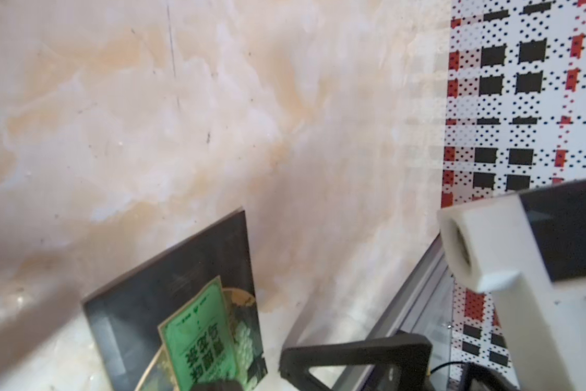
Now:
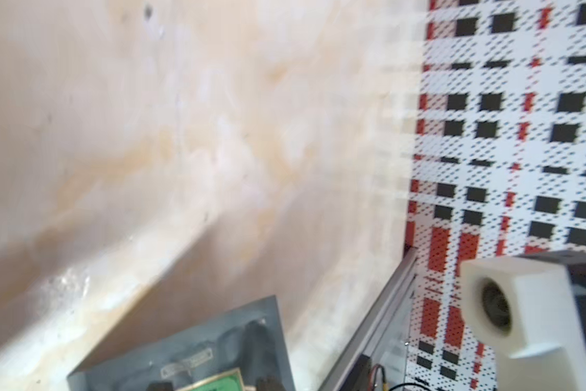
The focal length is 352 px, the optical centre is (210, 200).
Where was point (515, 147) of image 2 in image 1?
[564, 99]
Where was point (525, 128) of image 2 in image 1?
[574, 75]
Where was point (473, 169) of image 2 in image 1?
[515, 128]
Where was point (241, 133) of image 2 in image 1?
[245, 50]
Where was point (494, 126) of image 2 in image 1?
[539, 77]
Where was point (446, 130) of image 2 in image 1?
[482, 89]
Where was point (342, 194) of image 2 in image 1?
[366, 143]
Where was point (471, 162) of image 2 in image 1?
[513, 121]
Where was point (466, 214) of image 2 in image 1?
[510, 179]
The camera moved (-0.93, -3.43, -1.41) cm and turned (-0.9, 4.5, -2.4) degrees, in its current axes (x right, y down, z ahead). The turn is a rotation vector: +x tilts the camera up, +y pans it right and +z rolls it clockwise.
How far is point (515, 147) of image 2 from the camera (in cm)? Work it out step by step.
In image 1: (564, 99)
Lens distortion: small, but non-square pixels can throw off triangulation
Depth by eye ≈ 41.3 cm
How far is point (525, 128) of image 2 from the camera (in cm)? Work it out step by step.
In image 1: (574, 75)
Lens distortion: small, but non-square pixels can throw off triangulation
Depth by eye ≈ 40.2 cm
